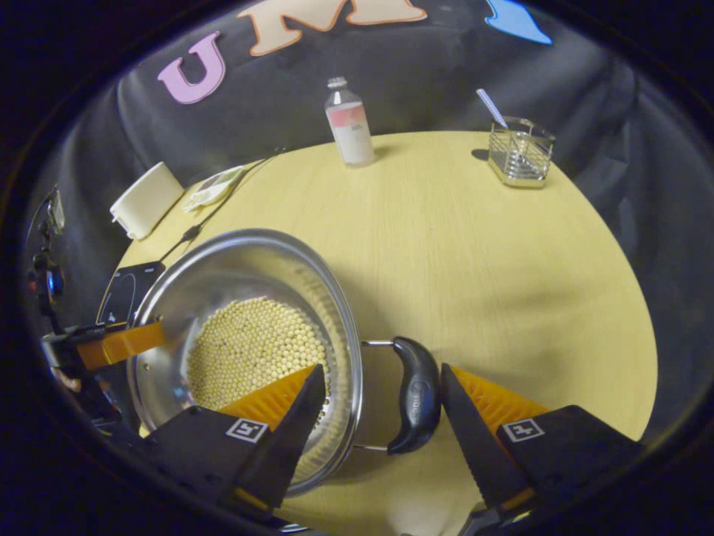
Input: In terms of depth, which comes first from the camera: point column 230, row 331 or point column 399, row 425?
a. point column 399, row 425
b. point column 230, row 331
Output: a
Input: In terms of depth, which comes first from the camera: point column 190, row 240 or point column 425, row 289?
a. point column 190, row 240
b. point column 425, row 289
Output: b
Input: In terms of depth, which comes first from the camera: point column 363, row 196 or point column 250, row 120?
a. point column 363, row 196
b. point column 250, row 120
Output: a
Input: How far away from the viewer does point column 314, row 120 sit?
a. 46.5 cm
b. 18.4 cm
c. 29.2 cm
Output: a
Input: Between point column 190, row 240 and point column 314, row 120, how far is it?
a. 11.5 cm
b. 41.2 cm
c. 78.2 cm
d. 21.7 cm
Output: b
